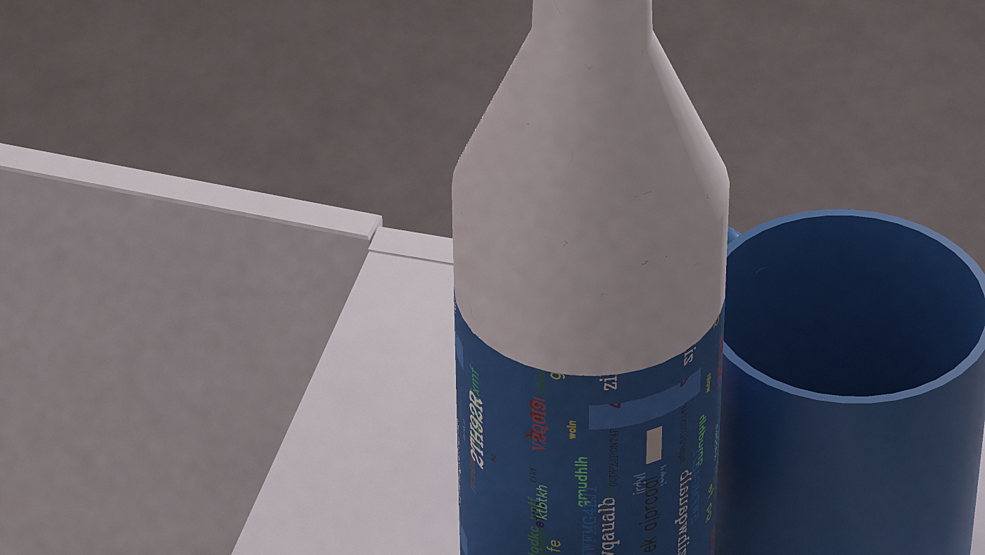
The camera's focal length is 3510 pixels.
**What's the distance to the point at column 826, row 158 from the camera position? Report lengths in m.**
about 2.94 metres

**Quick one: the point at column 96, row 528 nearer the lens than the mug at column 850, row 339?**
no

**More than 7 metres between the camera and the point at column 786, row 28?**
no

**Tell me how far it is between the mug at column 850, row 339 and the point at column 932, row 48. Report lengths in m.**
about 1.97 metres

